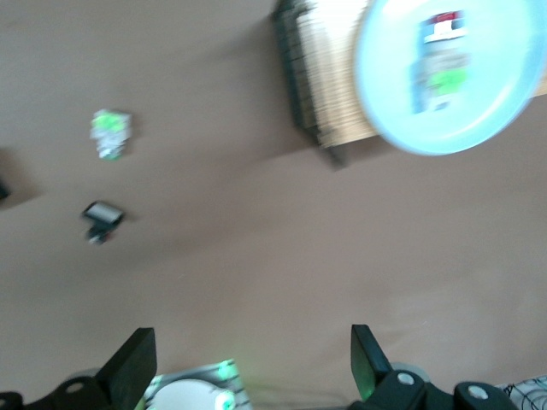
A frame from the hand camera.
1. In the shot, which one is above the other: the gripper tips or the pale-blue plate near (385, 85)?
the pale-blue plate near (385, 85)
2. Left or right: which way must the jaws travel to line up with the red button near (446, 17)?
right
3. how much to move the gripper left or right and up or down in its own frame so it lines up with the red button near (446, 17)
right 16.9 centimetres and up 22.8 centimetres
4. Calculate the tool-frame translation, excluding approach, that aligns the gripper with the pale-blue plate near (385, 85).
right 11.6 centimetres and up 16.7 centimetres
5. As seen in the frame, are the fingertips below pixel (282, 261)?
yes
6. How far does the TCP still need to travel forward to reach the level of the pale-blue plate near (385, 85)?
17.1 centimetres
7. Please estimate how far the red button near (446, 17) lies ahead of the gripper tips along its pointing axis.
16.4 centimetres
